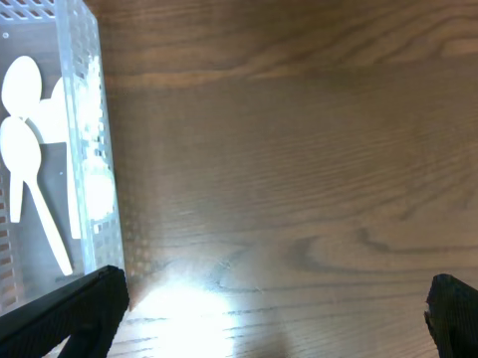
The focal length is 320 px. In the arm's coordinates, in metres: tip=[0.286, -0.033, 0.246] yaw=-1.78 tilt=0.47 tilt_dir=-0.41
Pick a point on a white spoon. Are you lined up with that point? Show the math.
White spoon: at (22, 80)
Spot straight below the gripper: (252, 215)
Error right in the image ≈ -0.234 m
Error up in the image ≈ 0.138 m
Image right, in the arm's axes = (cos(yaw), sin(yaw)) = (cos(-1.78), sin(-1.78)) = (-0.208, -0.978)
Image up, in the arm's axes = (-sin(yaw), cos(yaw)) = (0.978, -0.208)
Move = error right × image right + error up × image up = -0.234 × (-0.208, -0.978) + 0.138 × (0.978, -0.208) = (0.184, 0.200) m
Target = tip + move = (0.286, -0.033) + (0.184, 0.200) = (0.470, 0.167) m
Length of the move = √(0.184² + 0.200²) = 0.272 m
Lined up (within 0.02 m)? 0.272 ≥ 0.02, so no
